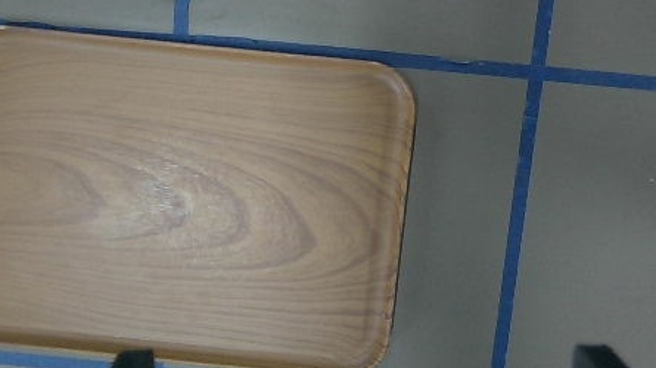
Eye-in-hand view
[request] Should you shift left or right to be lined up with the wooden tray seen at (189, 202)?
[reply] left
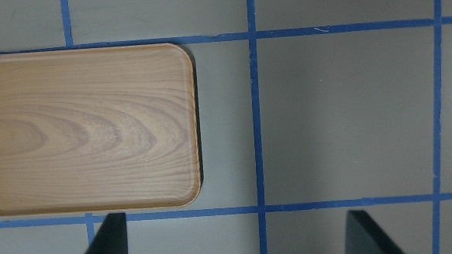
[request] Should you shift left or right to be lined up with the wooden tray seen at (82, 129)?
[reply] left
